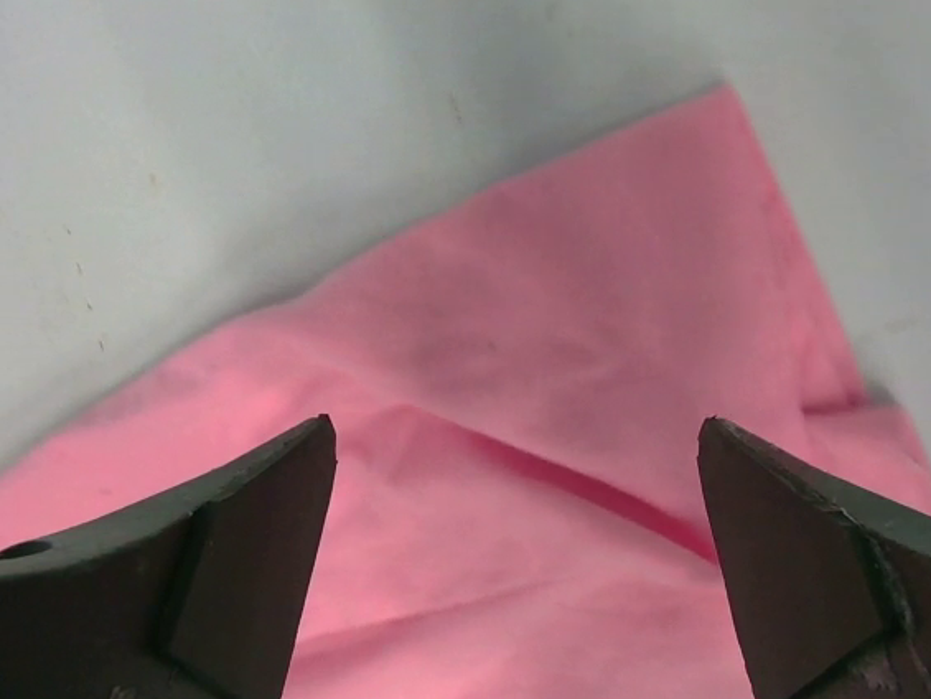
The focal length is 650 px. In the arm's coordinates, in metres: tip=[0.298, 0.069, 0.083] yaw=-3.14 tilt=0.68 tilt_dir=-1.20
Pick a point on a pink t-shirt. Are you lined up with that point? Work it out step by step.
Pink t-shirt: pixel (562, 454)
Spot straight below the gripper: (565, 373)
Offset right in the image ≈ 0.000 m
Offset up in the image ≈ -0.026 m
Image right, in the arm's axes = (cos(yaw), sin(yaw)) = (cos(-3.14), sin(-3.14)) = (-1.000, -0.002)
Image up, in the arm's axes = (-sin(yaw), cos(yaw)) = (0.002, -1.000)
Move = offset right × image right + offset up × image up = 0.000 × (-1.000, -0.002) + (-0.026) × (0.002, -1.000) = (0.000, 0.026) m
New position = tip + move = (0.298, 0.069) + (0.000, 0.026) = (0.298, 0.095) m
Length of the move = √(0.000² + 0.026²) = 0.026 m
Lined up (within 0.02 m)? 0.026 ≥ 0.02, so no
